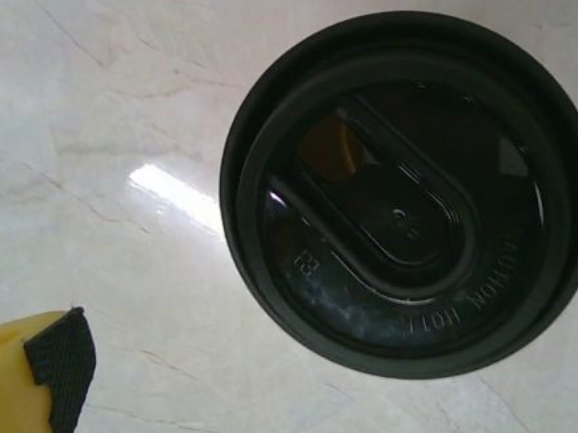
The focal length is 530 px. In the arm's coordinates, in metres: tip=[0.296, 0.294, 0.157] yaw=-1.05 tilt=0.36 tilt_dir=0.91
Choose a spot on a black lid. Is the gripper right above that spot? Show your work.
Black lid: pixel (409, 191)
Where the gripper would land: (361, 289)
Gap right in the picture ≈ 0.010 m
Gap up in the picture ≈ 0.021 m
Picture right, in the arm's axes = (cos(yaw), sin(yaw)) = (cos(-1.05), sin(-1.05)) = (0.498, -0.867)
Picture up, in the arm's axes = (-sin(yaw), cos(yaw)) = (0.867, 0.498)
Move = gap right × picture right + gap up × picture up = 0.010 × (0.498, -0.867) + 0.021 × (0.867, 0.498) = (0.023, 0.002) m
New position = tip + move = (0.296, 0.294) + (0.023, 0.002) = (0.319, 0.296) m
Distance to move = √(0.023² + 0.002²) = 0.023 m
Lined up (within 0.02 m)? 0.023 ≥ 0.02, so no
